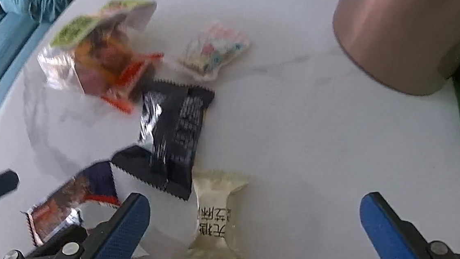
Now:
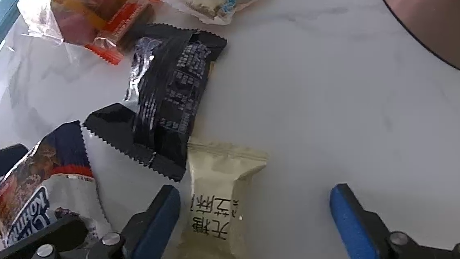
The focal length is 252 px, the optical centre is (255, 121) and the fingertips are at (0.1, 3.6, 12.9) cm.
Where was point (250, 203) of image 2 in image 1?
[240, 211]
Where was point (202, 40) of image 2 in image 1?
[196, 93]
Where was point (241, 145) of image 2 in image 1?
[230, 171]
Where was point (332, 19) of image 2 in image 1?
[298, 67]
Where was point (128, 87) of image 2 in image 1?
[141, 130]
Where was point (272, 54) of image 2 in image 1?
[250, 100]
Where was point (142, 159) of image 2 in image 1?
[158, 185]
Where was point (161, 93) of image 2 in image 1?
[169, 136]
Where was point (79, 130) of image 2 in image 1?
[108, 167]
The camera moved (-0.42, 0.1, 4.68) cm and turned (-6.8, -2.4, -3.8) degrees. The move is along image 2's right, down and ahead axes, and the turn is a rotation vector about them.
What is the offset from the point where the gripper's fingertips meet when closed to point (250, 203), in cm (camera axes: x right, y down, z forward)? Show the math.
Same point in image 1: (240, 211)
Lens distortion: too large to triangulate
Depth ~ 11.9 cm
Right of the camera = (x - centre x) * depth / focal length = (250 - 255) * 11.9 / 252 = -0.2 cm
Down from the camera = (y - centre y) * depth / focal length = (203 - 121) * 11.9 / 252 = 3.9 cm
From the fingertips = (right, down, depth) - fingertips = (-0.2, 3.9, 11.9) - (0.1, 3.6, 12.9) = (-0.3, 0.3, -1.0) cm
Between the fingers? yes
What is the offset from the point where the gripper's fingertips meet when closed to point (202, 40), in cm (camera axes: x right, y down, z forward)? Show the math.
Same point in image 1: (196, 93)
Lens distortion: too large to triangulate
Depth ~ 13.8 cm
Right of the camera ~ -3.1 cm
Down from the camera ~ -4.7 cm
From the fingertips = (right, down, depth) - fingertips = (-3.1, -4.7, 13.8) - (0.1, 3.6, 12.9) = (-3.2, -8.3, 0.9) cm
Between the fingers? no
